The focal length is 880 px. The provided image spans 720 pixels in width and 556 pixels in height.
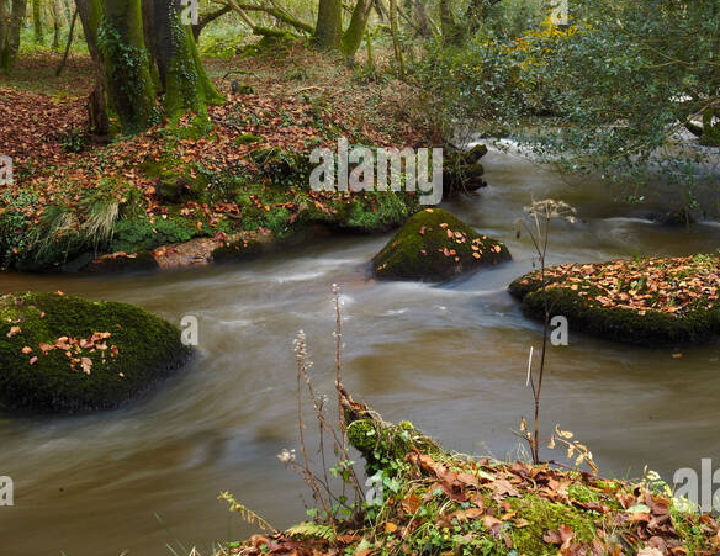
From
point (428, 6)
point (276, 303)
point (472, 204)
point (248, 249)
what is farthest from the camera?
point (428, 6)

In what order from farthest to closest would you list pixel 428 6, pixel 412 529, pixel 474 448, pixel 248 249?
pixel 428 6 → pixel 248 249 → pixel 474 448 → pixel 412 529

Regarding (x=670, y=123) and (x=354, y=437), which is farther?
(x=670, y=123)

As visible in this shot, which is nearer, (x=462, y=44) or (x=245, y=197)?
(x=245, y=197)

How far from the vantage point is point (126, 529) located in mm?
5930

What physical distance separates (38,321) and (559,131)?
8.93 metres

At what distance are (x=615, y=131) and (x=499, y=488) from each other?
9448mm

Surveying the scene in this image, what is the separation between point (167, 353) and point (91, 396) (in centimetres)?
108

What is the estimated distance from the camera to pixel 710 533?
179 inches

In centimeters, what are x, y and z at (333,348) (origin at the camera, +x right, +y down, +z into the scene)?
(-28, 74, 946)

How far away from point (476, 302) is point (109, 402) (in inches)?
183

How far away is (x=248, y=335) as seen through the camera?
9.92 m

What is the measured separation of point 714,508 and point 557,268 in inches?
192

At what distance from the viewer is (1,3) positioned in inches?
858

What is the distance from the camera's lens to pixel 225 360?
9.22 metres

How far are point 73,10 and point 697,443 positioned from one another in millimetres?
27990

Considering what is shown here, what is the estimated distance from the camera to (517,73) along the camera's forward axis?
1438 cm

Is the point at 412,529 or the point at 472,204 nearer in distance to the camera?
the point at 412,529

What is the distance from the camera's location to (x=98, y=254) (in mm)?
12110

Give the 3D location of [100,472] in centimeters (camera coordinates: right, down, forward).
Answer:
(-195, 146, 675)

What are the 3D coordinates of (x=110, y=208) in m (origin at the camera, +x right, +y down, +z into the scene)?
(-3.49, -0.98, 12.30)

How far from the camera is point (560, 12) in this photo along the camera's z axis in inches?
565

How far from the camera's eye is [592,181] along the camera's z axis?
55.4 ft
